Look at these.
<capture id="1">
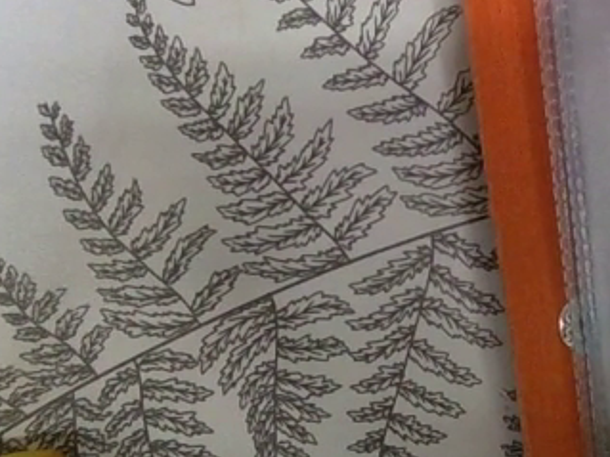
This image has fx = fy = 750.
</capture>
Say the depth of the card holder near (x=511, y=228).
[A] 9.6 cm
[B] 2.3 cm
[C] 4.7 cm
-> [A]
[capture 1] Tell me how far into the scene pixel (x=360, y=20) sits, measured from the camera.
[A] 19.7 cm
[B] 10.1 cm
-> [B]
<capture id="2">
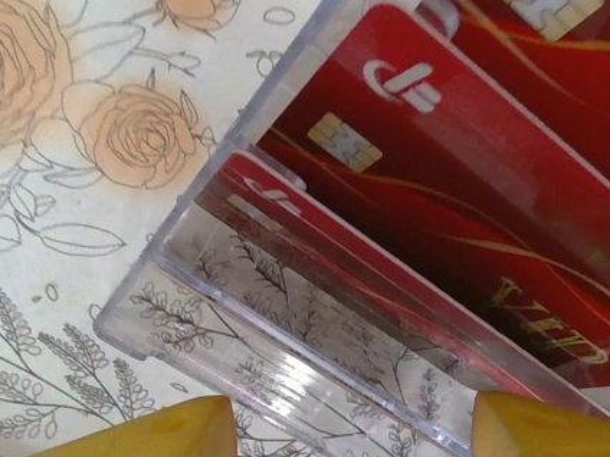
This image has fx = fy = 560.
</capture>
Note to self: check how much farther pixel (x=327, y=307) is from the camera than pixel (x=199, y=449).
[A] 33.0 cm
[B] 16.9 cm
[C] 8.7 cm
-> [C]
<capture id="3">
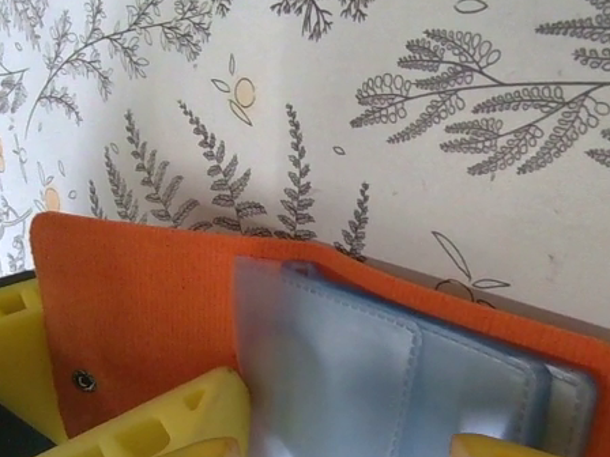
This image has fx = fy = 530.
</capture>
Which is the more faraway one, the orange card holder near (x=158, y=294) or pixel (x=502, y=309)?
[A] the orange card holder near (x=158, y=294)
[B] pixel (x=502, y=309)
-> [A]
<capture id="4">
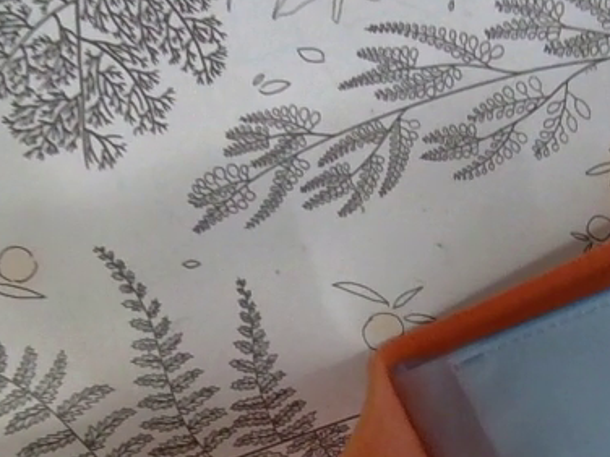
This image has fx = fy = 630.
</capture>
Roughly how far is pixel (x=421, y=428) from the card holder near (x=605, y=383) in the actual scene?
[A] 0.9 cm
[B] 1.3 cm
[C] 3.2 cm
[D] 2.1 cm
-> [C]
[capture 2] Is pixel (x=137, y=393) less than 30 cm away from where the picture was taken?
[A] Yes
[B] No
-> [A]
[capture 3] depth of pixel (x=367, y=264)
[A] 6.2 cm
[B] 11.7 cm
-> [B]
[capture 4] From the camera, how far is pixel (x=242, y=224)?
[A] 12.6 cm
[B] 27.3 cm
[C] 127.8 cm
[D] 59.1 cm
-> [A]
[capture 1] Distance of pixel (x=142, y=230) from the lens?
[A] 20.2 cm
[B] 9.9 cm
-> [B]
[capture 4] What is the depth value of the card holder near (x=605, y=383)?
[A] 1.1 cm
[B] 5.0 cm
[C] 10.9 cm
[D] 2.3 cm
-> [C]
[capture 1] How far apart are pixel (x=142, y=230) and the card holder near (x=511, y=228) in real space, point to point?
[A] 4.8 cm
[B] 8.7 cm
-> [A]
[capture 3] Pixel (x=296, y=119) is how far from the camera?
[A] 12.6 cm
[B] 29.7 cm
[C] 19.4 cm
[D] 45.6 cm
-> [A]
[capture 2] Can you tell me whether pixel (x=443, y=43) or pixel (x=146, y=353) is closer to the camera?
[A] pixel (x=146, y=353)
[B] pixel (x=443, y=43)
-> [B]
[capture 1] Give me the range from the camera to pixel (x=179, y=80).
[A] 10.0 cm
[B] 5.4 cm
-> [A]
